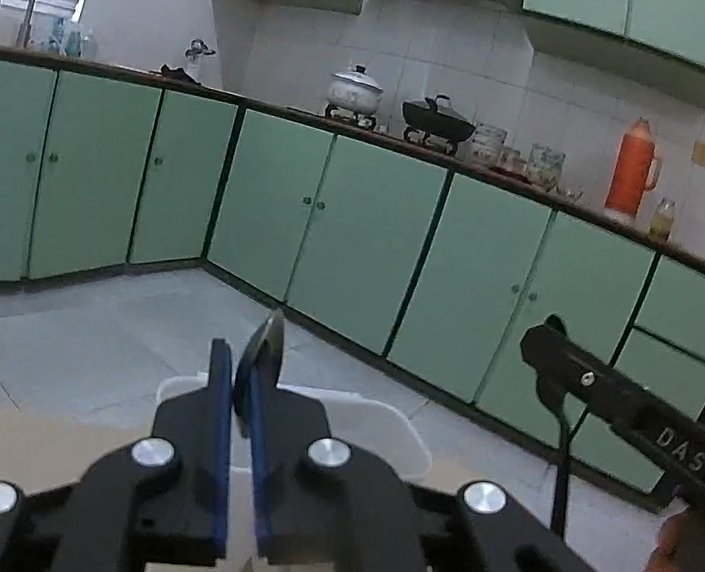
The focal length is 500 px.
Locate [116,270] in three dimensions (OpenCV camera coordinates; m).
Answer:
(-0.941, -0.050, 1.863)

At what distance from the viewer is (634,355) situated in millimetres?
1398

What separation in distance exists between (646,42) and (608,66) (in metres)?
0.39

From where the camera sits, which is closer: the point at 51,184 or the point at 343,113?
the point at 51,184

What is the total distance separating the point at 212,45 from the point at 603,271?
7.098 ft

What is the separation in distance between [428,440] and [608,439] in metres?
0.63

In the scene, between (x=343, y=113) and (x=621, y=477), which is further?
(x=343, y=113)

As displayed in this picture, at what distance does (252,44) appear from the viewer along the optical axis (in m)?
2.60

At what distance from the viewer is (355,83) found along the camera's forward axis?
1.97 m

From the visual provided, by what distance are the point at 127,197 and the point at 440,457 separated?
5.141ft

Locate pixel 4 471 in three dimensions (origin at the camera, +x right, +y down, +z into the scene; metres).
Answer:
(-0.231, 0.138, 0.271)

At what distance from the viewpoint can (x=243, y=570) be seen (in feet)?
0.93

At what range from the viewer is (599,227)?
1409 mm

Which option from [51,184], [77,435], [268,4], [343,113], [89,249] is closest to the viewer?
[77,435]

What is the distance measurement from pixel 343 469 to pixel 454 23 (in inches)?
93.47

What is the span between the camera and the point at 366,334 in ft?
6.06

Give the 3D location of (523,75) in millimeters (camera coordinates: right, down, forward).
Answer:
(781, -867, 1956)

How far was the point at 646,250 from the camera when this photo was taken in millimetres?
1345

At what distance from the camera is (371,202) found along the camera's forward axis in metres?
1.78

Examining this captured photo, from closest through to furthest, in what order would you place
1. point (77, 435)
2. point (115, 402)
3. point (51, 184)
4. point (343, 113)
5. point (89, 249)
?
point (77, 435)
point (115, 402)
point (51, 184)
point (89, 249)
point (343, 113)

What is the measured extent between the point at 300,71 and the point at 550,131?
133.4 centimetres

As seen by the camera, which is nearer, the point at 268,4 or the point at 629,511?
the point at 629,511

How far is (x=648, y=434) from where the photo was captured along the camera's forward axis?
143 mm
